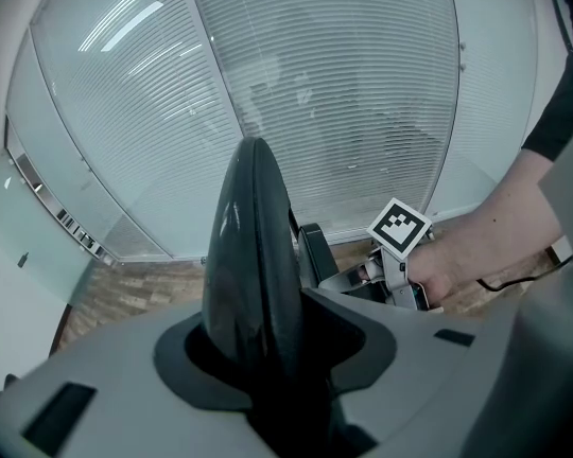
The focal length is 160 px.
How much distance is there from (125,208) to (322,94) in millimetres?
1515

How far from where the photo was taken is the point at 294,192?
88.7 cm

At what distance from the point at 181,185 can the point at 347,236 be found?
1.182 meters

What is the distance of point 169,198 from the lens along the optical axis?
86.5cm

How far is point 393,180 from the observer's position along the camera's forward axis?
832mm

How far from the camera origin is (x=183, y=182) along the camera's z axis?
0.789 metres

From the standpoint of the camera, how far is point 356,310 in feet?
0.266

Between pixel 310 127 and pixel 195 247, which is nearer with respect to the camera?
pixel 310 127

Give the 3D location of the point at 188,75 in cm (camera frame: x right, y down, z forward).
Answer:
(-38.8, -61.1, 40.6)

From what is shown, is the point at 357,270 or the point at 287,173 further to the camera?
the point at 287,173

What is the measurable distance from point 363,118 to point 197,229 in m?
1.222

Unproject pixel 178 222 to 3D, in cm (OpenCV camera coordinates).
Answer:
(-78.1, -3.8, 102.2)

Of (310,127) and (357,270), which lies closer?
(357,270)

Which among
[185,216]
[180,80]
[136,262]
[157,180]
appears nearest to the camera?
[180,80]

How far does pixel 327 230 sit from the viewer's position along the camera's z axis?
1.148 m

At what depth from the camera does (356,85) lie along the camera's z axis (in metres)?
0.478

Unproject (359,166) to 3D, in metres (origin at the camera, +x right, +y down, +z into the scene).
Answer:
(0.386, -0.319, 0.769)

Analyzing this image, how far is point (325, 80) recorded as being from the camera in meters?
0.470

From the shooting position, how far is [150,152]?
2.063 ft

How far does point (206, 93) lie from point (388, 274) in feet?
2.667

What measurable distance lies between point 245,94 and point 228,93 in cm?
6.9

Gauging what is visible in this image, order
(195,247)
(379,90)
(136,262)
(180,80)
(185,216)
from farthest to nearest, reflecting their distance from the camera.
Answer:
1. (136,262)
2. (195,247)
3. (185,216)
4. (379,90)
5. (180,80)

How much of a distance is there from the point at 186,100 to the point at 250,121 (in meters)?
0.306
